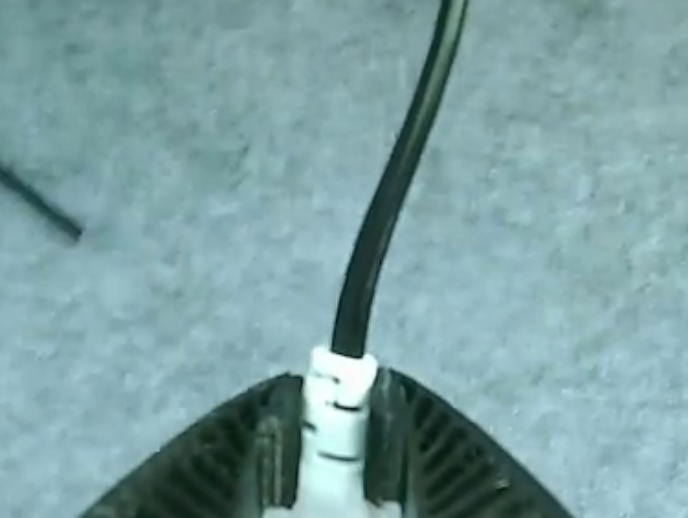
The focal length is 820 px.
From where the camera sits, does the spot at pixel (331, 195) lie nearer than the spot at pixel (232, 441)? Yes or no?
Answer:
no
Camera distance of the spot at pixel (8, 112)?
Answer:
It's 20.5 cm away.
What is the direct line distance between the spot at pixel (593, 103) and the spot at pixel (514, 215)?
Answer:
It's about 3.5 cm.
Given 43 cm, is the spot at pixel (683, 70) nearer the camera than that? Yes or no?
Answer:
yes
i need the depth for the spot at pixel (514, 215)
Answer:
Roughly 21.7 cm.
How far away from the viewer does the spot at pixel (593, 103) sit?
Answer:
Around 21.3 cm.
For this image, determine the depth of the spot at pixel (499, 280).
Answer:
It's about 22.0 cm away.
